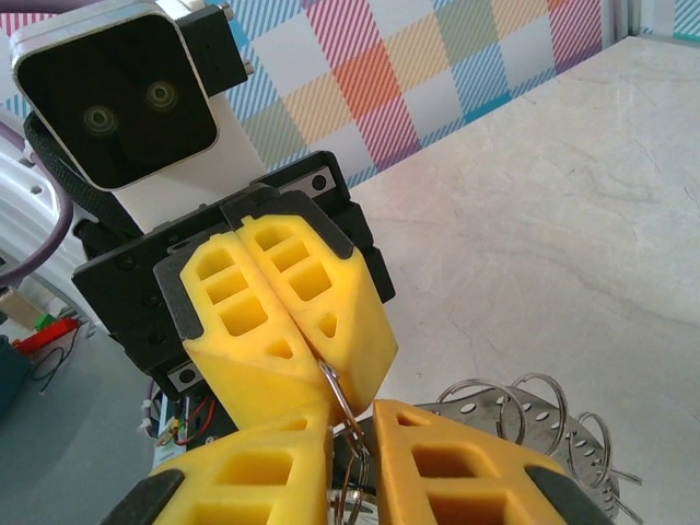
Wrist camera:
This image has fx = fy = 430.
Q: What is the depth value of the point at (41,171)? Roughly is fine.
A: Its depth is about 0.27 m.
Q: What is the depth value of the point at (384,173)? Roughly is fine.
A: Its depth is about 0.69 m.
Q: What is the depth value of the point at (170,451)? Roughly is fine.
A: Its depth is about 0.46 m.
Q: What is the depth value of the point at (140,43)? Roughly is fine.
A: Its depth is about 0.11 m.
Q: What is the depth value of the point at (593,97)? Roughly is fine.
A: Its depth is about 0.59 m.
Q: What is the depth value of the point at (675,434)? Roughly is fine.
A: Its depth is about 0.29 m.
